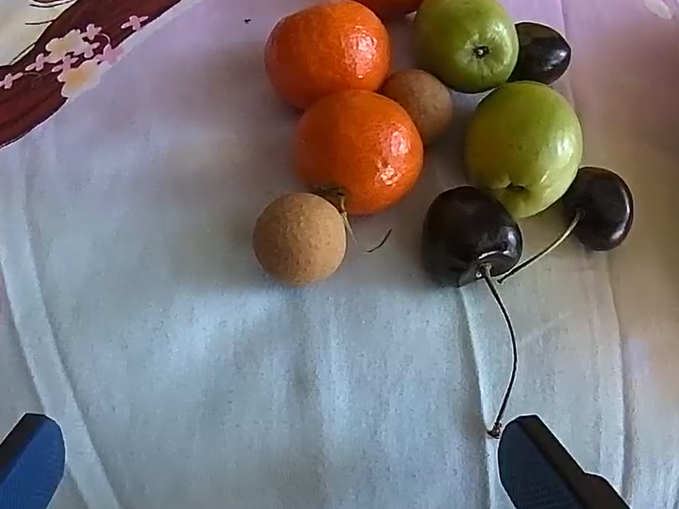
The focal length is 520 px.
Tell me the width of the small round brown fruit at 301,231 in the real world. 25 millimetres
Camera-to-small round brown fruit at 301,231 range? 132 millimetres
